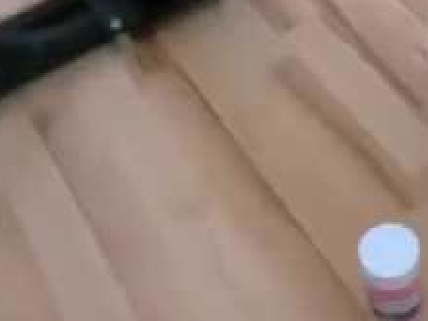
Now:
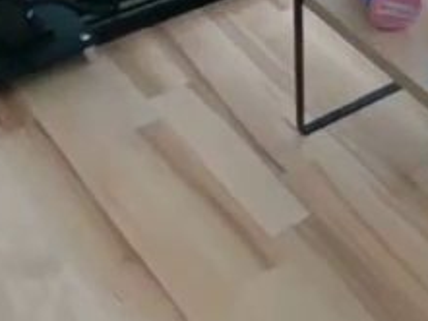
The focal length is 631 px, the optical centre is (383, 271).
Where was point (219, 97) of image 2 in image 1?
[351, 27]
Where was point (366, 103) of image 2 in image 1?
out of view
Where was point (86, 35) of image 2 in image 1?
out of view
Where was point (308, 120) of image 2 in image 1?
out of view
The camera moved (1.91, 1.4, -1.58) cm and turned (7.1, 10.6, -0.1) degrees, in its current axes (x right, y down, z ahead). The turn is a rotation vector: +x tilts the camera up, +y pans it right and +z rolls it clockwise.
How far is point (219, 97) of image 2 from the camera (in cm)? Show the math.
Match in image 1: (351, 27)
Lens distortion: small
Without the rotation = (351, 27) rotated by (-7.1, -10.6, 0.1) degrees = (235, 108)
Parallax in x = 235 − 219 = 16 px
Pixels from centre = 235 − 383 = -148 px
Depth = (focal length × move right − pixels from centre × move ahead) / parallax = (631 × 1.91 − (-148) × (-1.58)) / 16 = (1205.21 − 233.84) / 16 = 971.37 / 16 = 60.7 cm
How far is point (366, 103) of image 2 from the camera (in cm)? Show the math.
Match in image 1: out of view, so can't triangulate
Depth ≈ 61.9 cm
